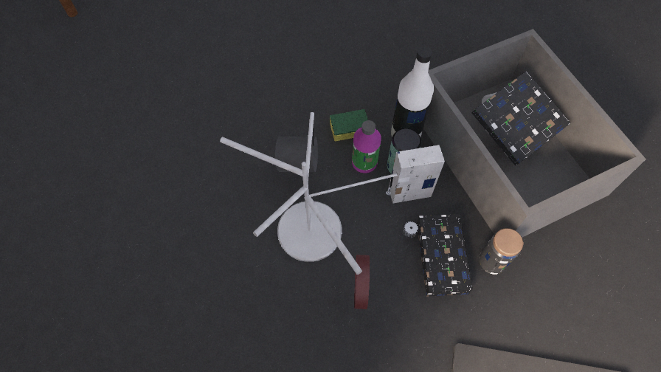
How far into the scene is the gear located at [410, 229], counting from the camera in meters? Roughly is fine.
1.21 metres
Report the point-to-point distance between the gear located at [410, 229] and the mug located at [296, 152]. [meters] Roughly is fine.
0.31 metres
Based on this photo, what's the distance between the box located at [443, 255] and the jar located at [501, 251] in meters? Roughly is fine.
0.13 metres
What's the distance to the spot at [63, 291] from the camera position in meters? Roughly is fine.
1.16 metres
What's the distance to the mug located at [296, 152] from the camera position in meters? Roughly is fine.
1.16 metres
